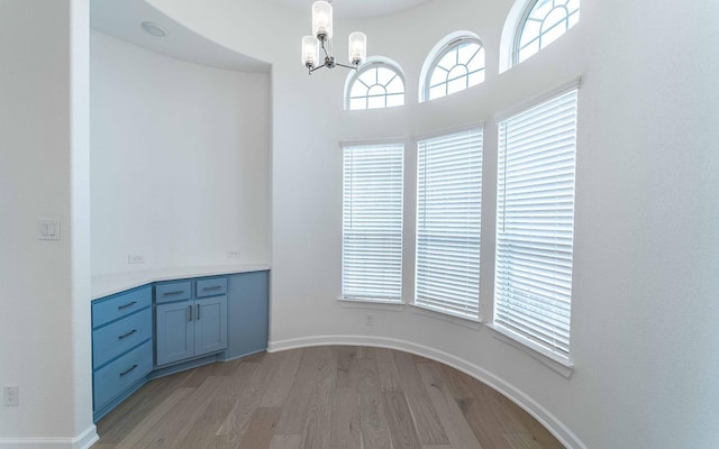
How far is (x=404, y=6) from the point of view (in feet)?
10.2

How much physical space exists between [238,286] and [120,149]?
67.0 inches

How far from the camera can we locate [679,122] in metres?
1.29

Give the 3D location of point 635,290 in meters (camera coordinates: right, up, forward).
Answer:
(1.35, -0.32, 1.50)

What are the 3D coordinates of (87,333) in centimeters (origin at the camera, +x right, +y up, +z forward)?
(-171, -69, 192)

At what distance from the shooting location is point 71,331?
1.83 metres

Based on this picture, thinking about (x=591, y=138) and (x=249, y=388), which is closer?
(x=591, y=138)

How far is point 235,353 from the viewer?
3.08m

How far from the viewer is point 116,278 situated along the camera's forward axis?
8.45 ft

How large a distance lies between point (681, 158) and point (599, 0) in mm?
1079

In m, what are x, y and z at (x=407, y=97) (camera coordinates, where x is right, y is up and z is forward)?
(0.51, 1.35, 3.23)

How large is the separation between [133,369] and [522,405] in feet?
9.83

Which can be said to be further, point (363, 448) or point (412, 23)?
point (412, 23)

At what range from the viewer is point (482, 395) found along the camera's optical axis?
8.07ft

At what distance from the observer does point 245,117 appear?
344 cm

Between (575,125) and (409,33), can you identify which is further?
(409,33)

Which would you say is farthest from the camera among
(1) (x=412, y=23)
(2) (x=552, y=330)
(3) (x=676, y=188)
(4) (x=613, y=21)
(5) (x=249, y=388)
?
(1) (x=412, y=23)

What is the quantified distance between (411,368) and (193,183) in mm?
2921

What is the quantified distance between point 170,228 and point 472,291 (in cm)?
306

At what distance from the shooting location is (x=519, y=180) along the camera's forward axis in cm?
232

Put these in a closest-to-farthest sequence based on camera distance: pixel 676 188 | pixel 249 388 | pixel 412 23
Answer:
pixel 676 188
pixel 249 388
pixel 412 23

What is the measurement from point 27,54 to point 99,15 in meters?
1.03

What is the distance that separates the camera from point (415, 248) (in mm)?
3207
